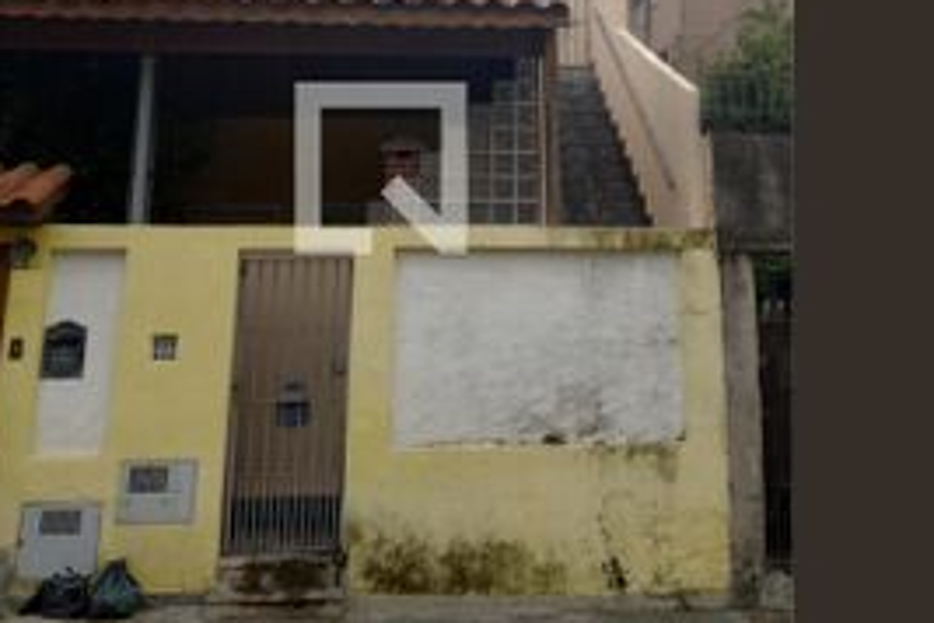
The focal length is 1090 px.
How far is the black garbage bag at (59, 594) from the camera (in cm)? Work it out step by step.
Edge pixels: (21, 605), (88, 605)
True span: about 36.9 cm
Span in the image = 88 - 21 = 67 px
Depth = focal length * true span / span in the image = 1090 * 36.9 / 67 = 600.3 cm
